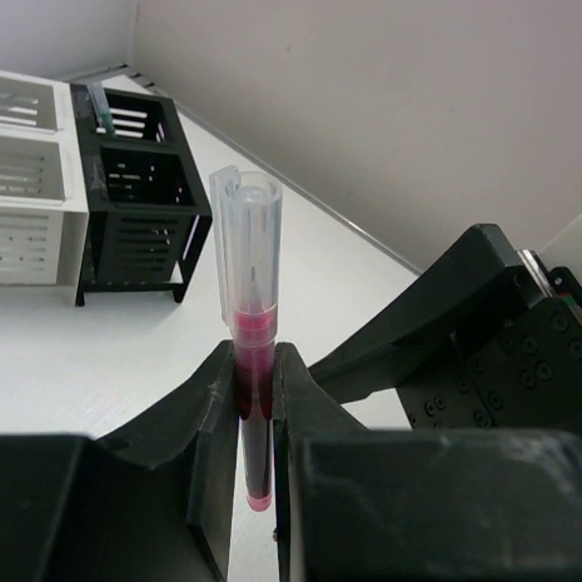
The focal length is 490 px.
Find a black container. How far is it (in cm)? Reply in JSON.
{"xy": [150, 222], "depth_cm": 43.3}
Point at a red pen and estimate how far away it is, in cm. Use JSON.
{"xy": [248, 198], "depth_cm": 9.1}
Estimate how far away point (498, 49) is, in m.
0.599
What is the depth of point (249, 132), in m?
0.827
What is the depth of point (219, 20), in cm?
74.7
